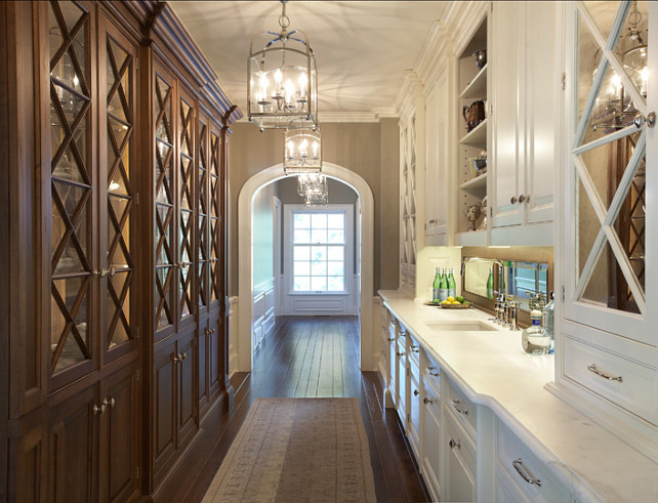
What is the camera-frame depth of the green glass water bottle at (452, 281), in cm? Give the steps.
Opposite edges: (451, 268), (452, 297)
Actual size across the view ≈ 24.7 cm
Size in the image = sqrt((452 - 451)^2 + (297 - 268)^2) = 29 px
Focal length ≈ 490 px
Depth = focal length * actual size / size in the image = 490 * 24.7 / 29 = 417.3 cm
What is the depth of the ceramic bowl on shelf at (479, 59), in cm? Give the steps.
Opposite edges: (479, 49), (479, 70)
Actual size across the view ≈ 12.9 cm
Size in the image = 70 - 49 = 21 px
Depth = focal length * actual size / size in the image = 490 * 12.9 / 21 = 301.0 cm
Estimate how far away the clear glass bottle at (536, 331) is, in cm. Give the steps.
Opposite edges: (536, 309), (536, 354)
Actual size across the view ≈ 19.7 cm
Size in the image = 354 - 309 = 45 px
Depth = focal length * actual size / size in the image = 490 * 19.7 / 45 = 214.5 cm
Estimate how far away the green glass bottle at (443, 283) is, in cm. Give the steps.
Opposite edges: (443, 268), (443, 300)
Actual size across the view ≈ 27.1 cm
Size in the image = 300 - 268 = 32 px
Depth = focal length * actual size / size in the image = 490 * 27.1 / 32 = 415.0 cm
